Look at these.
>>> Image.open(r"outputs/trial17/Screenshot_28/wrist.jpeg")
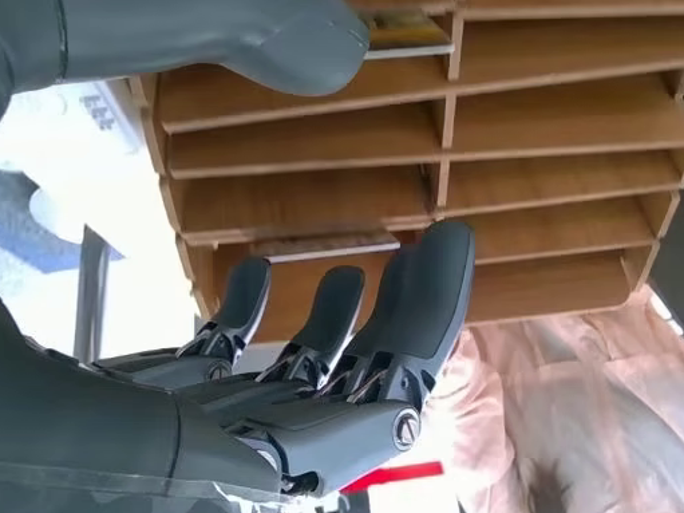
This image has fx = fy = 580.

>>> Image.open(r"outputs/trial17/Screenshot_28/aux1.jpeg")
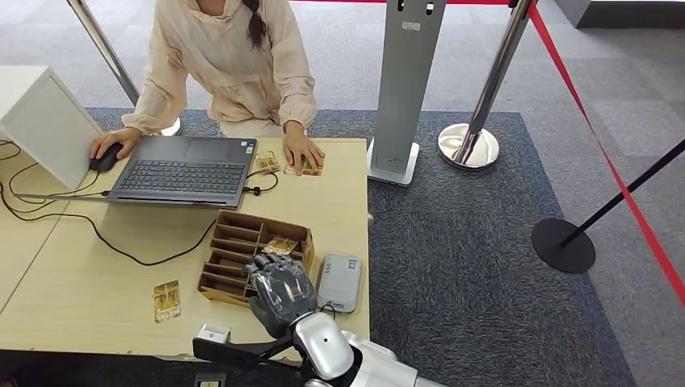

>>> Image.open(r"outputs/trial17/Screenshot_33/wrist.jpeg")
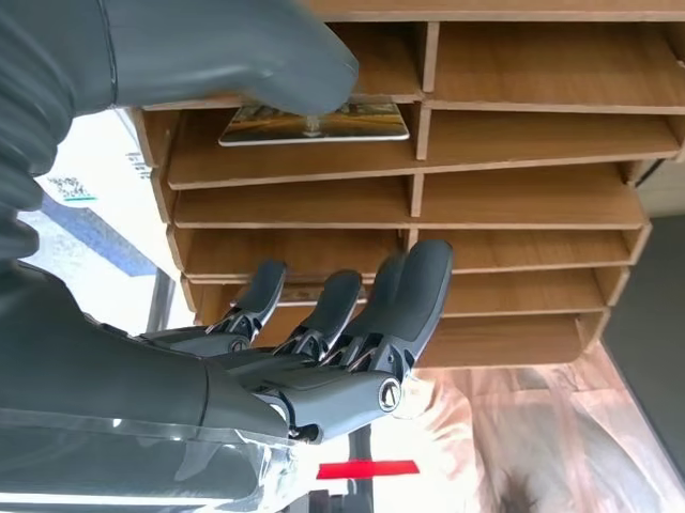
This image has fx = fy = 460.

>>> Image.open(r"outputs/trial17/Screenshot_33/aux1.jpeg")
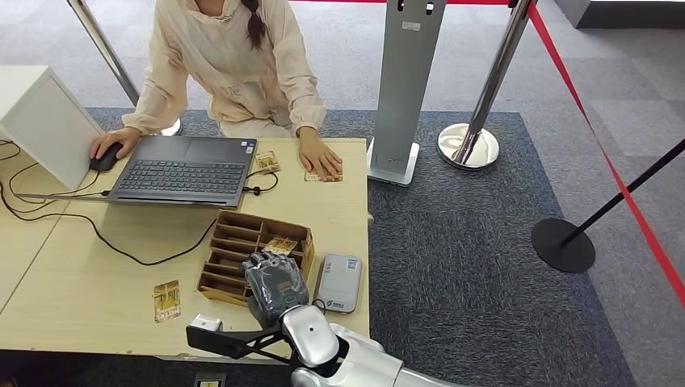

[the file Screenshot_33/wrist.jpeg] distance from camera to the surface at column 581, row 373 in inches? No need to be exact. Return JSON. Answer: {"value_in": 29}
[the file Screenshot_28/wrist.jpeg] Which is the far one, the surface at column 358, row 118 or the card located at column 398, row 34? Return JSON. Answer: {"value": "surface at column 358, row 118"}
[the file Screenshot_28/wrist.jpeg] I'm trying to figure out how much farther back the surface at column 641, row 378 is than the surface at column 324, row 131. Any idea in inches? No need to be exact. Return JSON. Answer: {"value_in": 21}
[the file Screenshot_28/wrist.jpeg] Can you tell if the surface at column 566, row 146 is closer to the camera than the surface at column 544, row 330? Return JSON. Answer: {"value": true}
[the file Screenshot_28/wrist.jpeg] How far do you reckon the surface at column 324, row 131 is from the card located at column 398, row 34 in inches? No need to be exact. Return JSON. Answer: {"value_in": 2}
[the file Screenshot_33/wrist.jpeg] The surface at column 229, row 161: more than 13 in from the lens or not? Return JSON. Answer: {"value": false}
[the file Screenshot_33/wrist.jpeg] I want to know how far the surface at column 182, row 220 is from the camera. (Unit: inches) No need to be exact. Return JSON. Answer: {"value_in": 7}
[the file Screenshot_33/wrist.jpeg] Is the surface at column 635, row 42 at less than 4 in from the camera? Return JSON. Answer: {"value": false}
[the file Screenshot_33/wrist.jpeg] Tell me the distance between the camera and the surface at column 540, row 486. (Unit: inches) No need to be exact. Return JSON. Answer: {"value_in": 26}
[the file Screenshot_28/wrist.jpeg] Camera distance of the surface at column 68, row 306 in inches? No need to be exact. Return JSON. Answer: {"value_in": 90}
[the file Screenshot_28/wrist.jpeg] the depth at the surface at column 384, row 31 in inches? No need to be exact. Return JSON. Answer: {"value_in": 7}
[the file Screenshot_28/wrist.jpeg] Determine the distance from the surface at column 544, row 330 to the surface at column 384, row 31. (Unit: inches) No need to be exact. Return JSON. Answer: {"value_in": 28}
